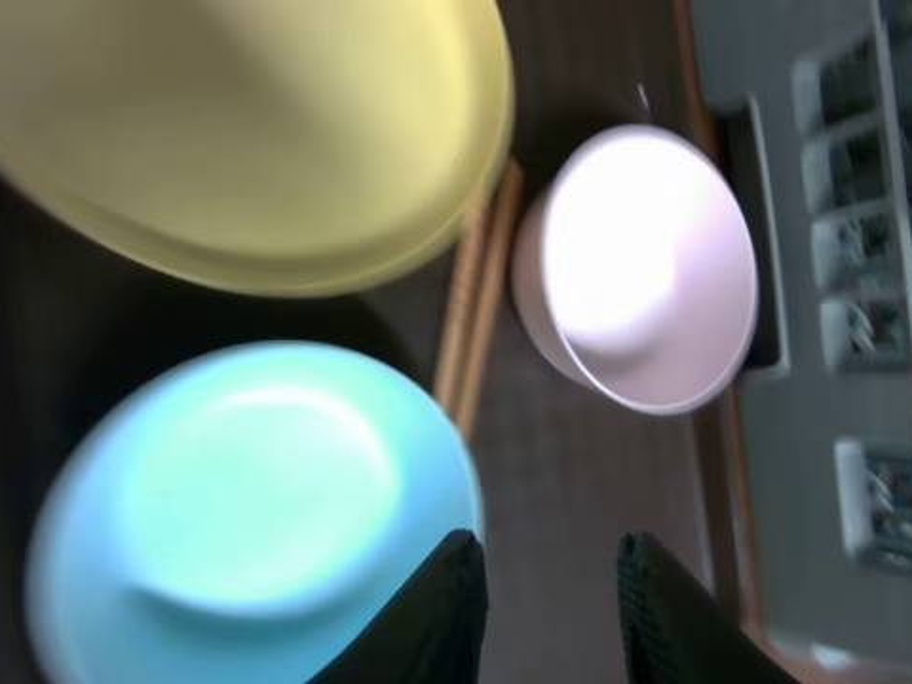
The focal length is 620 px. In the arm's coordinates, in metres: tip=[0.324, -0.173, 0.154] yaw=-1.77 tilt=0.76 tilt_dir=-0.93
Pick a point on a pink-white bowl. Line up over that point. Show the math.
Pink-white bowl: pixel (631, 259)
Where the gripper would land: (313, 463)
Offset right in the image ~ 0.147 m
Offset up in the image ~ 0.094 m
Image right, in the arm's axes = (cos(yaw), sin(yaw)) = (cos(-1.77), sin(-1.77)) = (-0.198, -0.980)
Image up, in the arm's axes = (-sin(yaw), cos(yaw)) = (0.980, -0.198)
Move = offset right * image right + offset up * image up = 0.147 * (-0.198, -0.980) + 0.094 * (0.980, -0.198) = (0.063, -0.163) m
Goal = tip + move = (0.324, -0.173) + (0.063, -0.163) = (0.387, -0.336) m
Distance to move = sqrt(0.063**2 + (-0.163)**2) = 0.175 m
Lined up before moving (within 0.02 m)? 0.175 >= 0.02, so no
